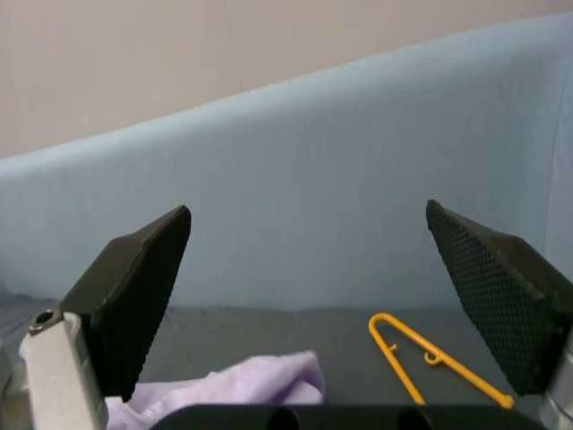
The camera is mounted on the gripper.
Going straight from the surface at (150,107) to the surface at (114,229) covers 29 centimeters.
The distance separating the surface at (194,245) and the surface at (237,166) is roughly 22 centimeters.
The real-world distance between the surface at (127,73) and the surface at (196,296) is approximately 46 centimeters.
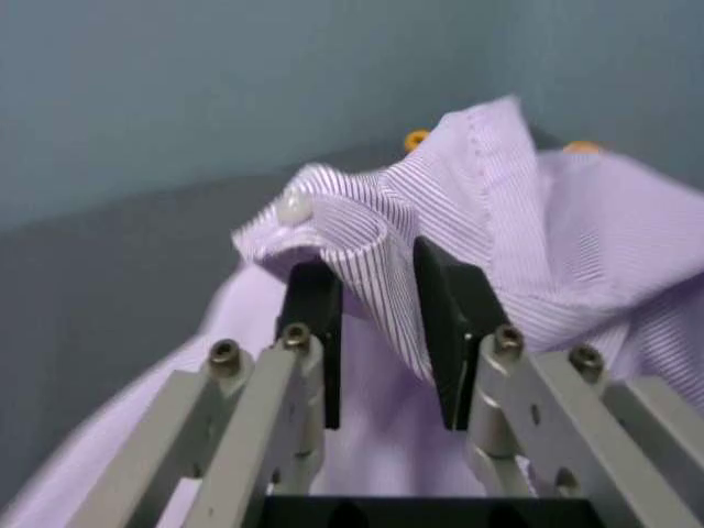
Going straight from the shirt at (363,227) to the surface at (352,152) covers 42 centimeters.
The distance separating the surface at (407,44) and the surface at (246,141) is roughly 26 centimeters.
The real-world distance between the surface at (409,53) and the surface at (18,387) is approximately 53 centimeters.
